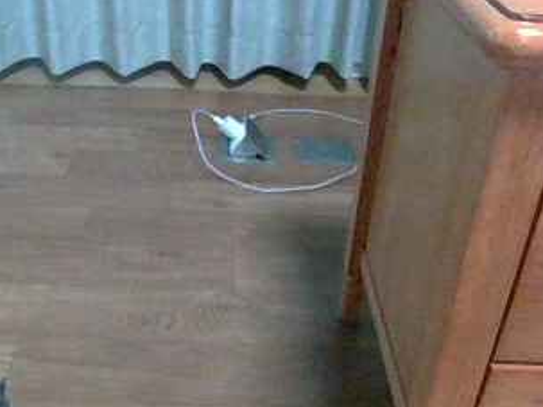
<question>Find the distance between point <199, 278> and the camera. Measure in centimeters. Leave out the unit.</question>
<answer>105.0</answer>
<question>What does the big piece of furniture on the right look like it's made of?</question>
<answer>Brown wood</answer>
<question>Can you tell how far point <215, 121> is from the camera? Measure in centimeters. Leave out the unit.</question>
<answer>154.3</answer>
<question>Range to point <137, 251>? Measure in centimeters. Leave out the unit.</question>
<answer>109.7</answer>
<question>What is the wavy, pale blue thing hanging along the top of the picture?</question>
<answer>It is the bottom edge of a curtain.</answer>
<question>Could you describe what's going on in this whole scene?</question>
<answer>This is an indoor view of a wood-look floor with a wooden piece of furniture on the right and a light blue curtain hanging at the back. Near the curtain, a white plug with a pale cord is connected to a pop-up outlet in the floor, with a flat metal plate beside it.</answer>
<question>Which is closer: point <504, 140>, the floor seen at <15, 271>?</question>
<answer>point <504, 140></answer>
